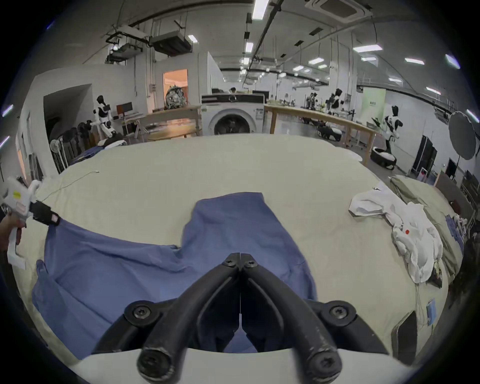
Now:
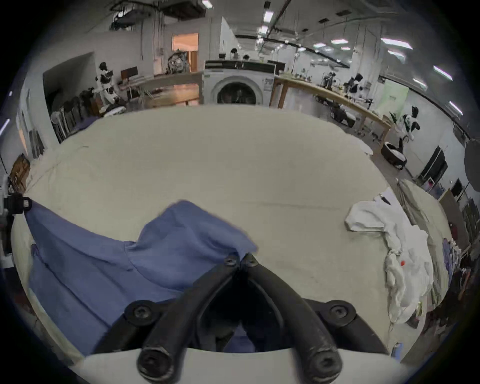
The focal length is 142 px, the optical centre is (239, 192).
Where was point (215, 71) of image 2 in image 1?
[211, 104]
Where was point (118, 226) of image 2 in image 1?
[150, 237]
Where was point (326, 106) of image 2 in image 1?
[312, 126]
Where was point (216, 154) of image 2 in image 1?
[232, 173]
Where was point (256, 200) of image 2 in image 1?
[275, 203]
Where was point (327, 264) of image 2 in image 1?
[344, 242]
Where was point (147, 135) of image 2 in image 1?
[161, 162]
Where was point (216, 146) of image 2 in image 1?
[230, 168]
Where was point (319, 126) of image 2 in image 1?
[310, 143]
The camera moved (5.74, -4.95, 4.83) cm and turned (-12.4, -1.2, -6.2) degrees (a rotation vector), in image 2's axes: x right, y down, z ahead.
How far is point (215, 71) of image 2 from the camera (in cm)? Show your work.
Same point in image 1: (211, 104)
Lens distortion: too large to triangulate
Estimated depth ≈ 87.9 cm
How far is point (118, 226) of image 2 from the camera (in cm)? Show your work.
Same point in image 1: (150, 237)
Lens distortion: too large to triangulate
Estimated depth ≈ 20.0 cm
